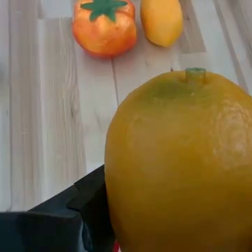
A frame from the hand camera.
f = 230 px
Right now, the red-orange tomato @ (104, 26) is 7.7 in from the gripper tips.
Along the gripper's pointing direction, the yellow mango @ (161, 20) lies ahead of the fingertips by 8.0 in.
